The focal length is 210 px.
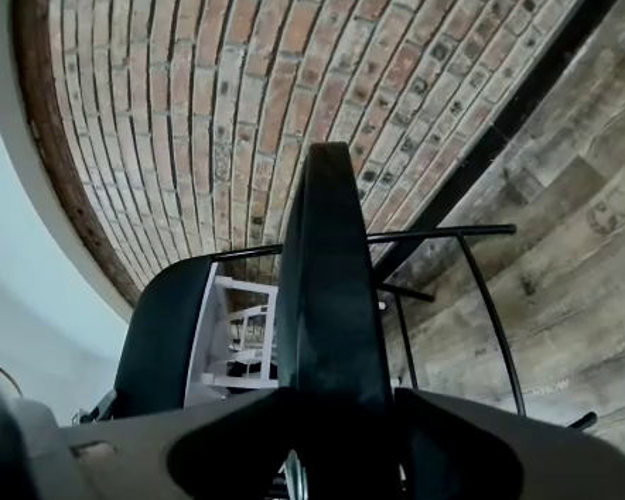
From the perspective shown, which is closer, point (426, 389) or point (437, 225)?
point (426, 389)

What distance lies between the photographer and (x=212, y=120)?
1.594 feet

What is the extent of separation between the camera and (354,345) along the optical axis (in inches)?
3.34

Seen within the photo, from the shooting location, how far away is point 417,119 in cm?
46.3

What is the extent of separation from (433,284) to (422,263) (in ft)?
0.352

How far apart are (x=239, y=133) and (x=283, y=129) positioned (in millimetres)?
111

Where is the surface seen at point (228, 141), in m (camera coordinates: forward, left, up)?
(0.529, 0.220, 0.282)

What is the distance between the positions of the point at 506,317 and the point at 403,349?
431 millimetres

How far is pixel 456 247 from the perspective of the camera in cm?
58.5

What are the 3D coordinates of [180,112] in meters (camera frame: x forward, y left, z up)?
(0.462, 0.330, 0.345)

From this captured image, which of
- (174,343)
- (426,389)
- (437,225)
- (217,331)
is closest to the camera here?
(174,343)

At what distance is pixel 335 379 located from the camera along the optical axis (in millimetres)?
79

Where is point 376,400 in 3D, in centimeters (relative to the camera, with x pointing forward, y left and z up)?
(7.2, -2.5, -6.2)

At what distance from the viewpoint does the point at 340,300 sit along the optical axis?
9.5 cm

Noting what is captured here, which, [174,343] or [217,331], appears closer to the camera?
[174,343]

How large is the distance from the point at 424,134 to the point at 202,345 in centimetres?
91.6

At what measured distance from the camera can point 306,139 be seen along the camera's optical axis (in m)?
0.526

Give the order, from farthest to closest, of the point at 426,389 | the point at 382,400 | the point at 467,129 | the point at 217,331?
1. the point at 217,331
2. the point at 426,389
3. the point at 467,129
4. the point at 382,400

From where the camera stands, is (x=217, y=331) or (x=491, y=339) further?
(x=217, y=331)

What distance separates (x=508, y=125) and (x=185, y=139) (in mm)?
851

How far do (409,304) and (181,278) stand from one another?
29.28 inches

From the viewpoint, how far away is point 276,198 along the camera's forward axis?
0.664 meters

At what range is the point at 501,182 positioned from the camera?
0.455 metres
